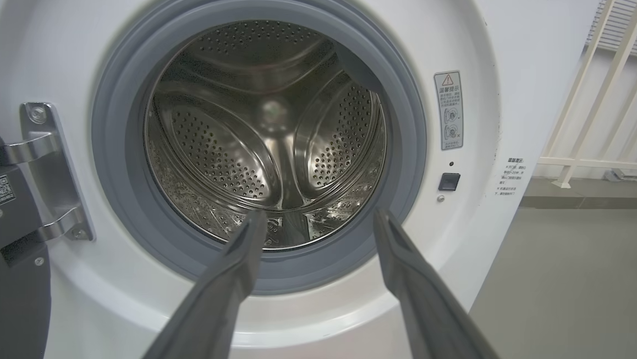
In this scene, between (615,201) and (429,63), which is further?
(615,201)

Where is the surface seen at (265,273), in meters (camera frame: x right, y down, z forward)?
(-0.067, 0.121, 0.352)

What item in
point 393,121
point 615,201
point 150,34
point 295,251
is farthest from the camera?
point 615,201

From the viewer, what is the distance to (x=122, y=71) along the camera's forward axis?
0.697 ft

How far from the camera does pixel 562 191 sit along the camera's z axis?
134.9cm

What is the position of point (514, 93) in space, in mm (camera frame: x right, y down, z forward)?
(190, -83, 254)

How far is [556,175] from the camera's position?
1.48 meters

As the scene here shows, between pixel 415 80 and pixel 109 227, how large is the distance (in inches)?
13.50

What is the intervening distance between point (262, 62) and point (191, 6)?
312mm

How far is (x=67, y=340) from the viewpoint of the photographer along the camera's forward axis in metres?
0.31

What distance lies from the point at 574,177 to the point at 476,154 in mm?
1757

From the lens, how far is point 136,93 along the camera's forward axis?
0.730 feet

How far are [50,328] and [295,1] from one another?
17.45 inches

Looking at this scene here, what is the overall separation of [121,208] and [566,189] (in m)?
1.87

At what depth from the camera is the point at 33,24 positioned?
187 millimetres

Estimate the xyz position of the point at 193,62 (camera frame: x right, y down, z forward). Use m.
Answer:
(-0.223, -0.210, 0.475)

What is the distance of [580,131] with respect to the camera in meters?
1.38

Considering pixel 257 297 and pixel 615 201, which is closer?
pixel 257 297

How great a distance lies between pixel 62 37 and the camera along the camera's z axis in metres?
0.20

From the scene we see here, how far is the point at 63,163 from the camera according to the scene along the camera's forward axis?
0.774 ft

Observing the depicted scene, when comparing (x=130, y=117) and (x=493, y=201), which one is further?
(x=493, y=201)

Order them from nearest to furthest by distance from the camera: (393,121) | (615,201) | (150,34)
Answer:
(150,34) < (393,121) < (615,201)

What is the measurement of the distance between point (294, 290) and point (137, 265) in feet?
0.60
